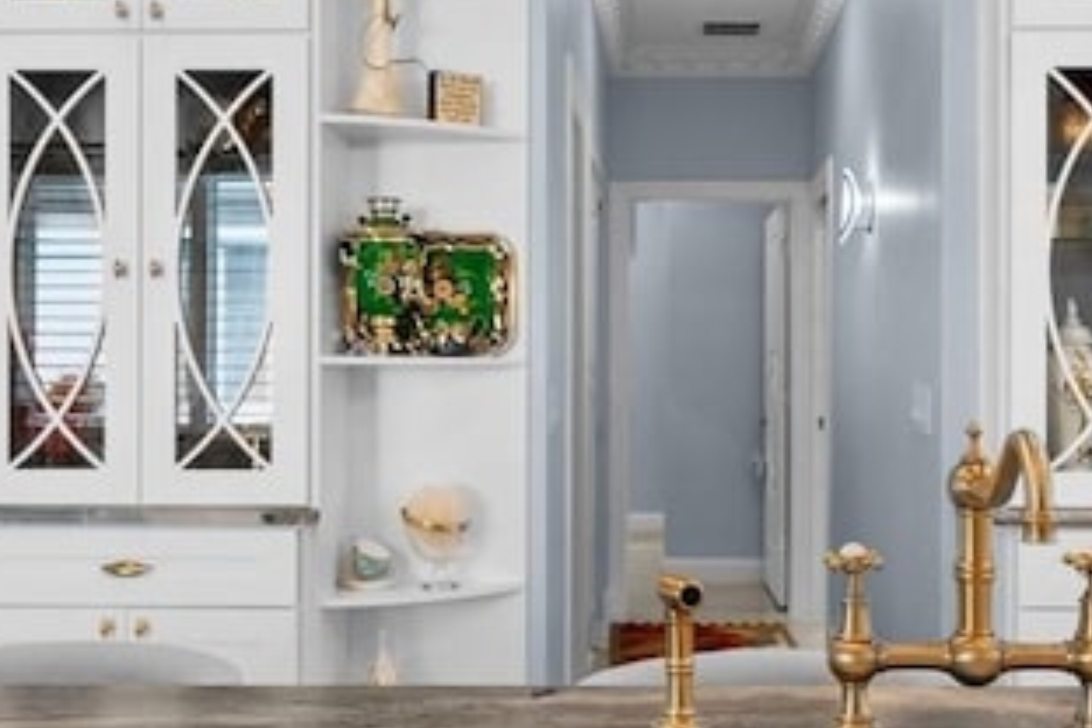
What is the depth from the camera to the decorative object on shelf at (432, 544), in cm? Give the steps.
Opposite edges: (437, 484), (437, 591)
Real span across the line of sight ≈ 23.3 cm
Span in pixels = 591 - 484 = 107 px
Focal length ≈ 1570 px
Depth = focal length * real span / span in pixels = 1570 * 23.3 / 107 = 341.9 cm
